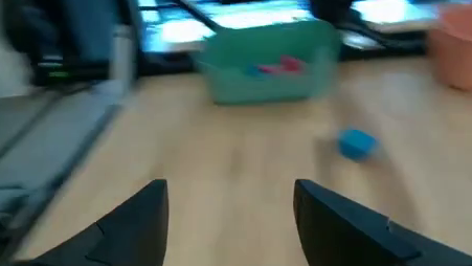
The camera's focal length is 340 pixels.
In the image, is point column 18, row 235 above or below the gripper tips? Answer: below
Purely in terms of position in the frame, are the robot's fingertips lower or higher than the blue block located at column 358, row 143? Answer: lower
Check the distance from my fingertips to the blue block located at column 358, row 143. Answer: around 31.7cm
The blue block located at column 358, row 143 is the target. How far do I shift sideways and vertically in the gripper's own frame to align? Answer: right by 16.2cm and down by 8.8cm
